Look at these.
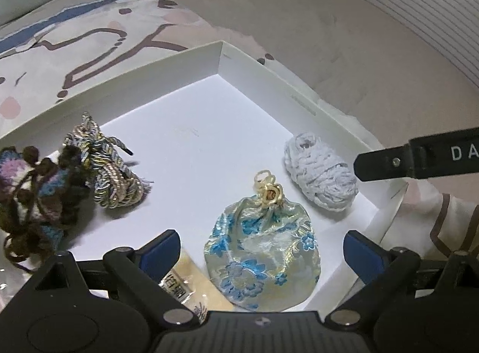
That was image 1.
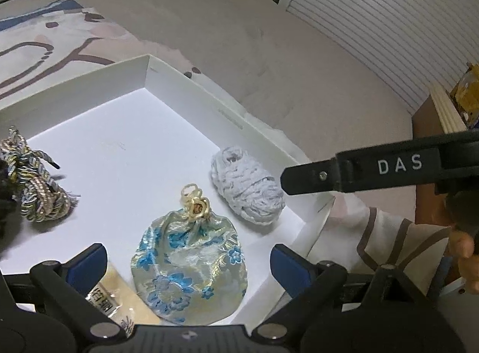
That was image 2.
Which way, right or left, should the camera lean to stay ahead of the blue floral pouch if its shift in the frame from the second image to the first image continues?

right

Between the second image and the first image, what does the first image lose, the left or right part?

right

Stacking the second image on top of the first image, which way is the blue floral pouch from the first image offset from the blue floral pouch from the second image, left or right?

right

